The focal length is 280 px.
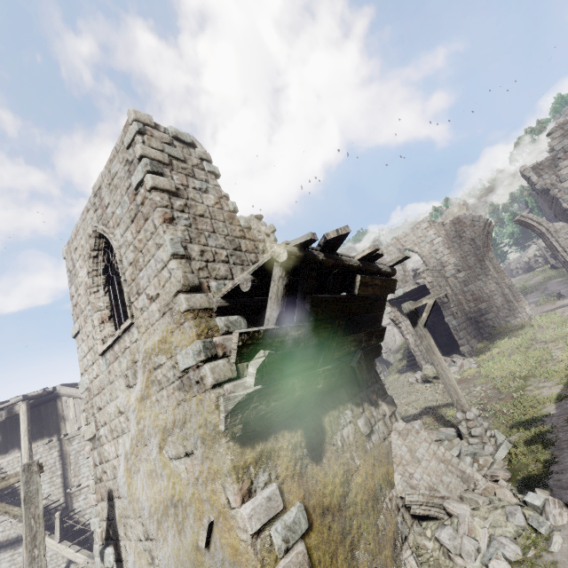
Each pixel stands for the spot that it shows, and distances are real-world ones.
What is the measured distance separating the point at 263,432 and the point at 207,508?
1.36 metres

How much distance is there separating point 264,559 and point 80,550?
15.8 meters

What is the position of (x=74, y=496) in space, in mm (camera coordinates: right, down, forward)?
(-11825, 11975, 16000)

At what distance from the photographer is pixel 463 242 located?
23188 mm

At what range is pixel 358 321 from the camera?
277 inches

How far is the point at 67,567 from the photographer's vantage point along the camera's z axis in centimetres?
1460

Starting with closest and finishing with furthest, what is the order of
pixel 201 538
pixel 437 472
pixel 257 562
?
pixel 257 562 < pixel 201 538 < pixel 437 472

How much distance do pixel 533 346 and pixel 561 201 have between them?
1167 centimetres

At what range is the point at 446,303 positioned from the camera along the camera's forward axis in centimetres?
1952

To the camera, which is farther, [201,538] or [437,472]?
[437,472]

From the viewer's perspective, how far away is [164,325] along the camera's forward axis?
545 cm

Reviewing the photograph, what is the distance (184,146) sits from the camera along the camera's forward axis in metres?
7.45

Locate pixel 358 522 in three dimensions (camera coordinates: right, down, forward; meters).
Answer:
(1.39, 4.47, 5.32)

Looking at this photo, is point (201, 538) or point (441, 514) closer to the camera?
point (201, 538)

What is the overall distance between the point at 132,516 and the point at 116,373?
301cm

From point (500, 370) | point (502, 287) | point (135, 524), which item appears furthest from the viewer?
point (502, 287)

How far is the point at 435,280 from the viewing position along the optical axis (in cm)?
2116

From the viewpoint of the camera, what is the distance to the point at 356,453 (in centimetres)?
627

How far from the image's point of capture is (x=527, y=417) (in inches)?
340

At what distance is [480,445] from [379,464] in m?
3.55

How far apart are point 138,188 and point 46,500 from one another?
20.0 metres

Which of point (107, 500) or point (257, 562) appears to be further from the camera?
point (107, 500)

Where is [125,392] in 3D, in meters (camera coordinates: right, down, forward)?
(-3.59, 2.46, 6.44)
